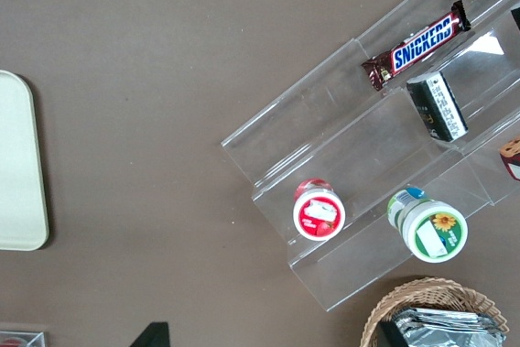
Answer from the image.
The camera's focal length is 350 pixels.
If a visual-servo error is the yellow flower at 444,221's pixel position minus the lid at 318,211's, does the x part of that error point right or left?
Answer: right
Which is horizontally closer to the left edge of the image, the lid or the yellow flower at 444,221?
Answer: the lid
